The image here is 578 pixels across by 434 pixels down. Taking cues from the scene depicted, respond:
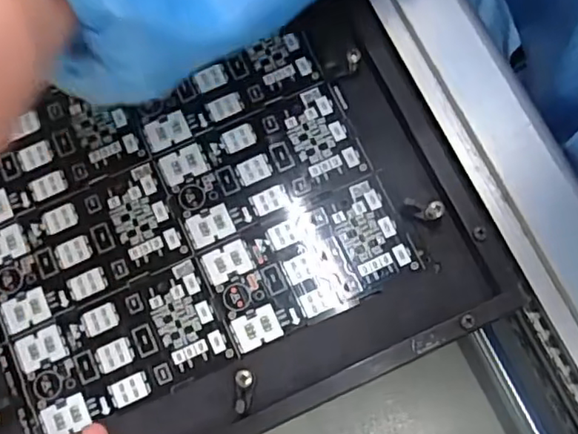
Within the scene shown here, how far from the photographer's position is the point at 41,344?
28.6cm

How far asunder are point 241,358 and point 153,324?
4.7 cm

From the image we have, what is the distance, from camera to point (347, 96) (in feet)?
1.035

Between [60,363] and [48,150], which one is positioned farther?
[48,150]

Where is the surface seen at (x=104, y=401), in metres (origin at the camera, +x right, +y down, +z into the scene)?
(-0.088, 0.089, 0.277)

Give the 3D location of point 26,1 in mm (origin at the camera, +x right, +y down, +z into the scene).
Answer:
(-80, -65, 188)

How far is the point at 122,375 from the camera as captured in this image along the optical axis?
11.03 inches

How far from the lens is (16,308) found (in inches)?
11.51

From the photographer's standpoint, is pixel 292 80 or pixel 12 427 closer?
pixel 12 427

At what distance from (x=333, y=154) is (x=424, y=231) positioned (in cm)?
6.1

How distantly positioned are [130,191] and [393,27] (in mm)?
163

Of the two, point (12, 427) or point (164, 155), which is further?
point (164, 155)

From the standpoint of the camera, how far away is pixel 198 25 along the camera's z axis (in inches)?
8.38

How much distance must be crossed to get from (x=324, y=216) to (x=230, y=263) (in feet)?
0.173

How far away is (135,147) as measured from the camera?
31.3 cm

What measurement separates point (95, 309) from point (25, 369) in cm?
4.4

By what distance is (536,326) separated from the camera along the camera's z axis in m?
0.282

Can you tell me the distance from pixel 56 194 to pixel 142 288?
69 mm

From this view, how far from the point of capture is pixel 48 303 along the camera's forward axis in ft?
0.958

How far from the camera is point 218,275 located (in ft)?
0.957

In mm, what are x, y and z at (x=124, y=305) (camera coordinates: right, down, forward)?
(-81, 44, 289)
